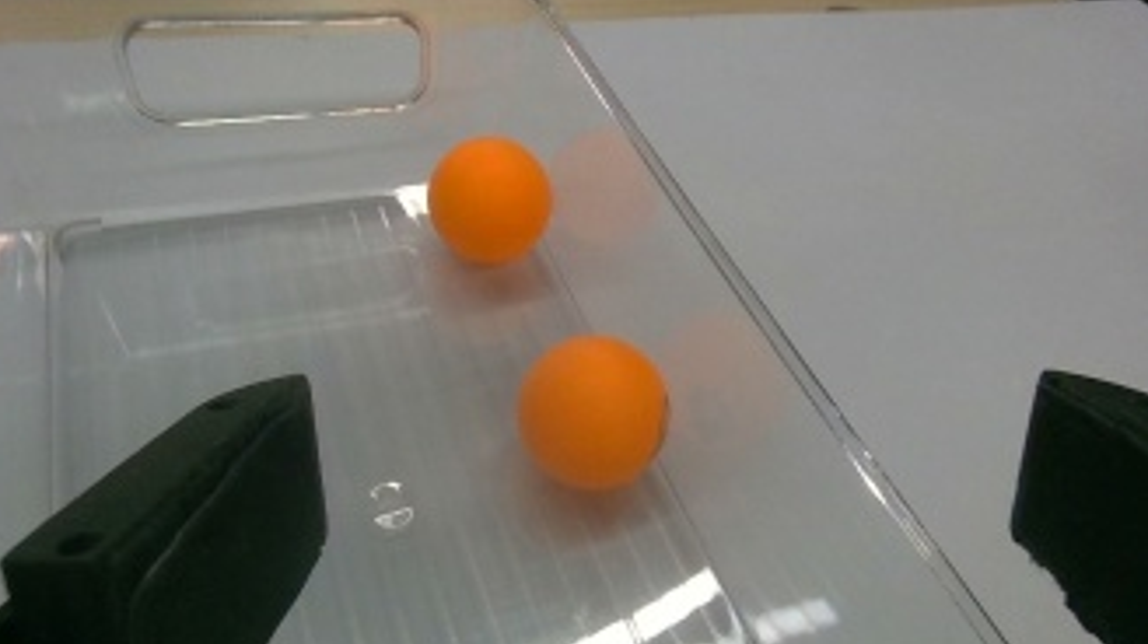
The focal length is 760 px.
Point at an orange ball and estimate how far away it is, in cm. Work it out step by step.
Location: (491, 183)
Opposite edges: (463, 143), (517, 253)
Size in the image = √((517 - 463)² + (253 - 143)²) = 123 px
Actual size ≈ 3.7 cm
Depth = focal length × actual size / size in the image = 760 × 3.7 / 123 = 22.9 cm
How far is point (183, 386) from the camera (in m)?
0.211
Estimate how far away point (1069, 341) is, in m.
0.300
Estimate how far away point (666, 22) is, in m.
0.396
